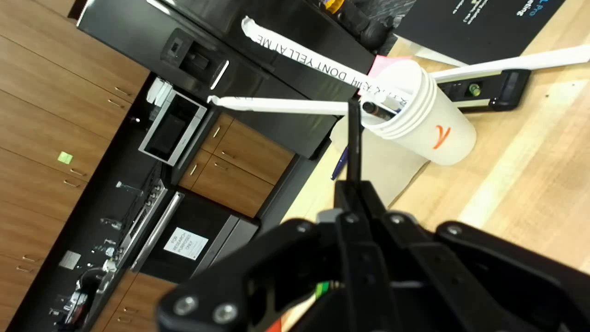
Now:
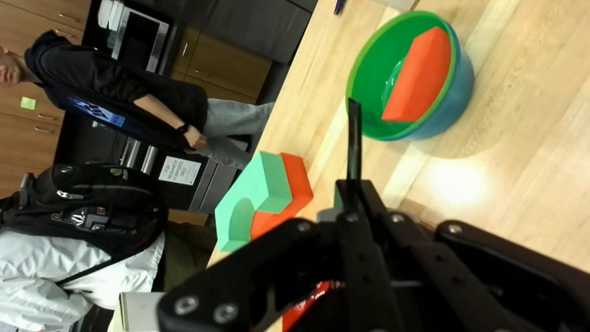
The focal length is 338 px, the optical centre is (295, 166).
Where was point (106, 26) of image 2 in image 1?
[152, 101]
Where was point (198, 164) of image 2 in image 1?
[205, 240]
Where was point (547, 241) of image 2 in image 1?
out of view
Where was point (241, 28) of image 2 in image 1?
[271, 122]
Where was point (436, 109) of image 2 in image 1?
out of view
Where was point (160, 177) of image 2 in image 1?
[165, 247]
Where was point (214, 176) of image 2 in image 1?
[218, 253]
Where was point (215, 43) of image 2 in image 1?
[245, 130]
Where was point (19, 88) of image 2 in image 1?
[61, 144]
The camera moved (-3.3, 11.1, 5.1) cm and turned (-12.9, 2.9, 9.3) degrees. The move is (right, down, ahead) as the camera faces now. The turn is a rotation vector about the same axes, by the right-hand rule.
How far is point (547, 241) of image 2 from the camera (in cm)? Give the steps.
Match in image 1: out of view, so can't triangulate
Estimated depth ≈ 23.7 cm
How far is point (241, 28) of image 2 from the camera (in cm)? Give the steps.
Match in image 1: (271, 122)
Lens distortion: small
Without the rotation = (271, 122) rotated by (12.9, -2.9, -9.3) degrees = (238, 47)
Parallax in y = 47 − 28 = 19 px
Pixels from centre = 47 − 166 = -119 px
Depth = (focal length × move down − pixels from centre × move ahead) / parallax = (338 × 11.1 − (-119) × 5.1) / 19 = (3751.8 − (-606.9)) / 19 = 4358.7 / 19 = 229.4 cm
